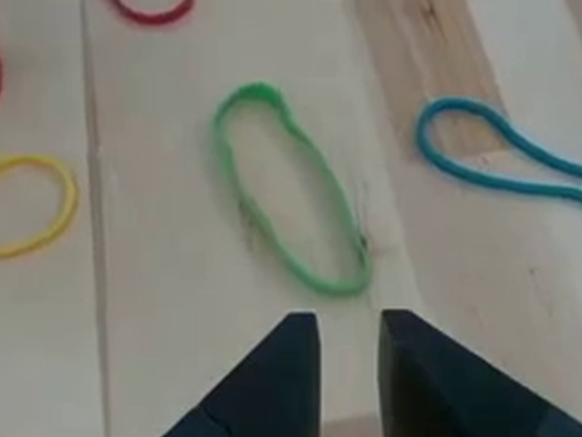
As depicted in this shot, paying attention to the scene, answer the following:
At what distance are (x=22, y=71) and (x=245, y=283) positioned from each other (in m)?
0.106

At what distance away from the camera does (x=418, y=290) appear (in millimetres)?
223

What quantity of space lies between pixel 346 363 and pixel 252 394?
137 millimetres

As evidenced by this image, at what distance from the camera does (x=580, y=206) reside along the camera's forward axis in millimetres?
237

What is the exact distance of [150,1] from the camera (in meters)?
0.271

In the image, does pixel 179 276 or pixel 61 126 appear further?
pixel 61 126

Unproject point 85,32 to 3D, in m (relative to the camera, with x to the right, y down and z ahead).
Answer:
(-0.070, -0.063, 0.263)

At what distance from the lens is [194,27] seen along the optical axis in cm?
26.6

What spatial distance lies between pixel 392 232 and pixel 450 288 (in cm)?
2.3

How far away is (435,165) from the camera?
0.794ft

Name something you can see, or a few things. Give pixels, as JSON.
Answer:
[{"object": "green band", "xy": [291, 189]}]

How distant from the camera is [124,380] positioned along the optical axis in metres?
0.208

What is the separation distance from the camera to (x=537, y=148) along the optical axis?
0.244 metres

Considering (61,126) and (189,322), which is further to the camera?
(61,126)

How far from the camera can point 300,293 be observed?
221mm

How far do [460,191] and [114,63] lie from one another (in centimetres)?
11.9

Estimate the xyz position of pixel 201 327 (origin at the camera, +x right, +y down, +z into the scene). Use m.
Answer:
(-0.025, 0.030, 0.216)

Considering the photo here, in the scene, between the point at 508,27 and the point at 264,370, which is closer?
the point at 264,370
